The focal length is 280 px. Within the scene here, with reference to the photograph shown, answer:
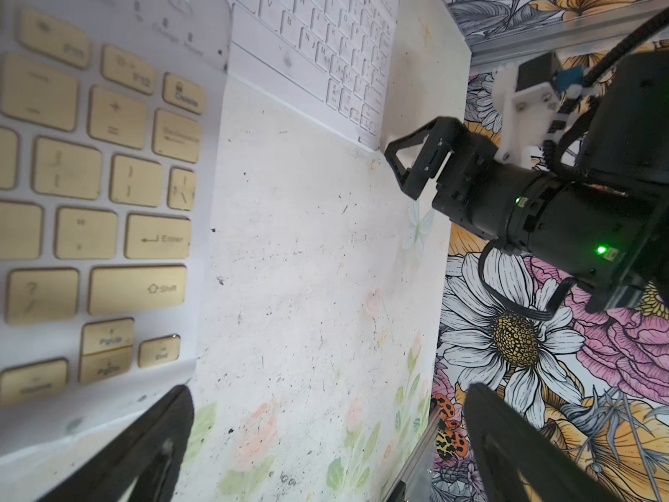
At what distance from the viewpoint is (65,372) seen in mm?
85

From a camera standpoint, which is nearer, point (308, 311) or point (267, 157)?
point (267, 157)

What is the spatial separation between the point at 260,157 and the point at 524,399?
2.253 ft

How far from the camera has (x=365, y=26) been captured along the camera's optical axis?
0.246 m

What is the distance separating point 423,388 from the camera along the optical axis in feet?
1.831

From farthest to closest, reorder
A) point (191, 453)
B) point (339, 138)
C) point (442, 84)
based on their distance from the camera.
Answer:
point (442, 84)
point (339, 138)
point (191, 453)

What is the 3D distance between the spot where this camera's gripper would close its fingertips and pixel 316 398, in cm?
20.0

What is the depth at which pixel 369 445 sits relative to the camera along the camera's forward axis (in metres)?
0.392

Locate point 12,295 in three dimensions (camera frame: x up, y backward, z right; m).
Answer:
(-0.011, -0.074, -0.085)

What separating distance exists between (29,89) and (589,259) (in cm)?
27.2

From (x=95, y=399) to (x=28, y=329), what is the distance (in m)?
0.031

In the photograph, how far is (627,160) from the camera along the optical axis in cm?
16.5

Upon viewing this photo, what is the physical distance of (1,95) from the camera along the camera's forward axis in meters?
0.066

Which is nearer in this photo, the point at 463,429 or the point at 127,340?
the point at 127,340

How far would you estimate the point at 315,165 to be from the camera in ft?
0.733

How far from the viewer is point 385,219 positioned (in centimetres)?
33.0

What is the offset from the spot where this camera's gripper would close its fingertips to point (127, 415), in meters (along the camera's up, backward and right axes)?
(-0.007, -0.005, -0.074)

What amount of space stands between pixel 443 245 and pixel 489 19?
0.358 metres

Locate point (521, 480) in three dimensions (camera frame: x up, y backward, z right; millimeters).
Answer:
(-61, -82, 53)

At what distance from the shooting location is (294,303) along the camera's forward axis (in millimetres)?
230

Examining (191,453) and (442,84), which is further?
(442,84)

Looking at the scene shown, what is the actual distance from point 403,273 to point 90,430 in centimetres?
34.8

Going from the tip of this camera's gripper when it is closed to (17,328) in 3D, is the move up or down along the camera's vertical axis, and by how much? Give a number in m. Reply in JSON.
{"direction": "up", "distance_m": 0.028}

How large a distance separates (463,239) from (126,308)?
63.0 cm

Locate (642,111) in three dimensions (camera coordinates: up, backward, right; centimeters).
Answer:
(7.3, -15.6, 17.2)

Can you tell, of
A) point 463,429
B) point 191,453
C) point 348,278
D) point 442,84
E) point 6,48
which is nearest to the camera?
point 6,48

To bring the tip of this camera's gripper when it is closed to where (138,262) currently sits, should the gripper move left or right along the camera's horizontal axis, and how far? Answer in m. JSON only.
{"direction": "left", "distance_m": 0.066}
